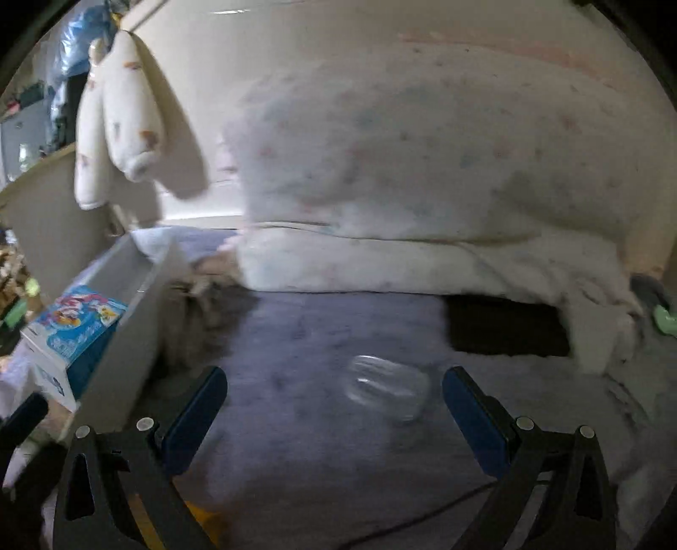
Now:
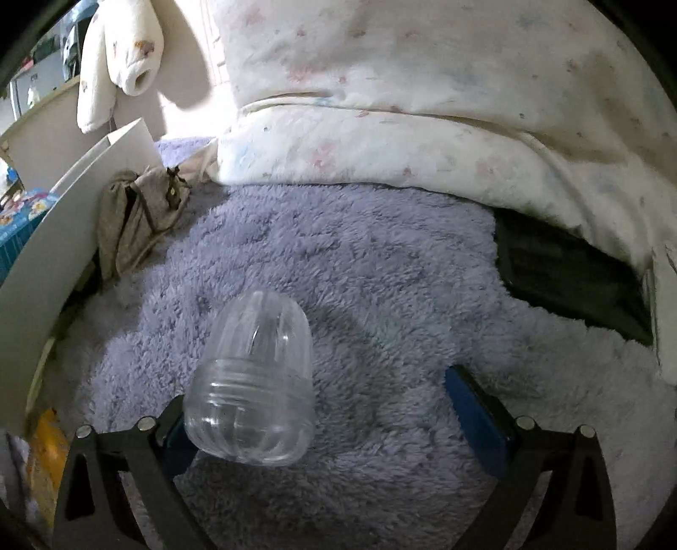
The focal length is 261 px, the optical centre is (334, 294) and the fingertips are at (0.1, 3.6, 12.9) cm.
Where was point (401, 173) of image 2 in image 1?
[383, 284]
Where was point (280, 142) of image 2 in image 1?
[299, 263]
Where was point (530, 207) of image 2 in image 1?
[466, 290]
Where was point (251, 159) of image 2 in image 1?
[276, 274]
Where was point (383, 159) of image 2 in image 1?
[371, 275]
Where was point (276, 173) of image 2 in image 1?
[298, 286]
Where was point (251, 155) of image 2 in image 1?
[276, 271]
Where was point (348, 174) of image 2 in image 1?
[348, 287]
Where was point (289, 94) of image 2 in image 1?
[299, 221]
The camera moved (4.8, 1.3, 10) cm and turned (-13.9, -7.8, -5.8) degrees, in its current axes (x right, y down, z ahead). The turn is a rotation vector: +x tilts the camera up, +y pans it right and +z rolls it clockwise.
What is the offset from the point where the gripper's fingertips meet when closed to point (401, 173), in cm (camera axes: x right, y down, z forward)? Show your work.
Same point in image 1: (383, 284)
Lens distortion: too large to triangulate
Depth: about 16.4 cm
Right of the camera: about 4.7 cm
Down from the camera: about -8.4 cm
From the fingertips = (right, down, depth) - fingertips = (4.7, -8.4, 16.4) - (0.1, 3.6, 12.9) = (4.6, -12.0, 3.5) cm
Between the fingers? no
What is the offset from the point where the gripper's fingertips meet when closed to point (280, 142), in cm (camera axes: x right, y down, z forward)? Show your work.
Same point in image 1: (299, 263)
Lens distortion: too large to triangulate
Depth: about 17.9 cm
Right of the camera: about -4.3 cm
Down from the camera: about -12.1 cm
From the fingertips = (right, down, depth) - fingertips = (-4.3, -12.1, 17.9) - (0.1, 3.6, 12.9) = (-4.4, -15.7, 5.0) cm
Between the fingers? no
